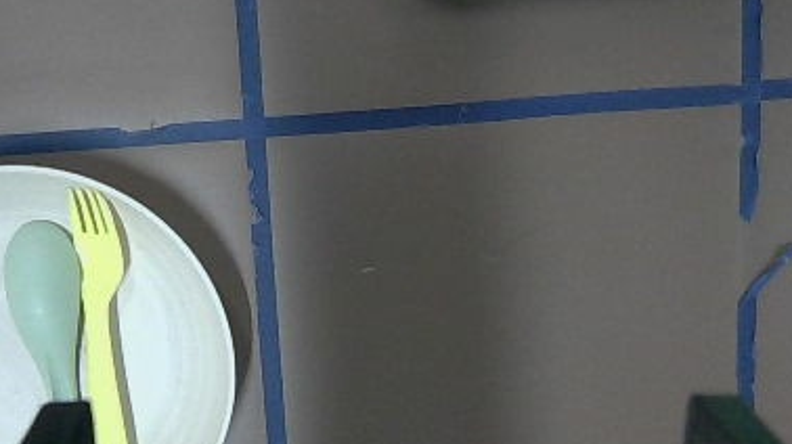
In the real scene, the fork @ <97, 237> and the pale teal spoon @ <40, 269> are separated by three centimetres, point to point.
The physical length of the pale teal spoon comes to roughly seven centimetres.
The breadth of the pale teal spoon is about three centimetres.
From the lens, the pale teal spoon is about forty-six centimetres away.
